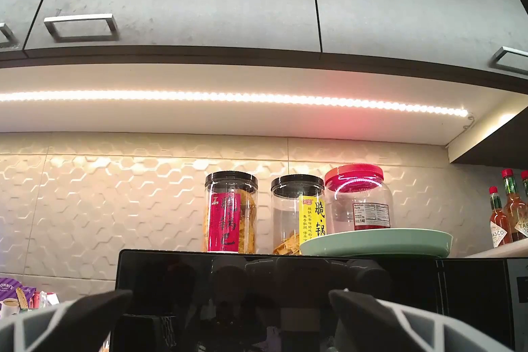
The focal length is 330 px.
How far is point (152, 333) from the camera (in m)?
0.305
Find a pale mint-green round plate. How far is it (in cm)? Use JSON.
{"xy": [393, 240], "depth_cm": 31.8}
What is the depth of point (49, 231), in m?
0.744
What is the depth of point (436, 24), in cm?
48.8
